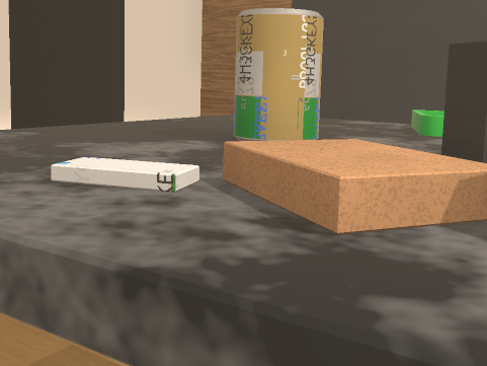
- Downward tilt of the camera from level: 10 deg
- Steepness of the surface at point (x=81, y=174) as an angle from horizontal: 90 deg
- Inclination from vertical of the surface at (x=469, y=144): 0 deg
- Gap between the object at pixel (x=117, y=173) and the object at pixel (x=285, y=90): 0.176 m
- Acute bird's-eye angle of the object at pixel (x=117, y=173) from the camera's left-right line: 17 deg
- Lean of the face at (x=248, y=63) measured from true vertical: 0 deg
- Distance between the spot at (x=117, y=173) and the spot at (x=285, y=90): 0.216 m
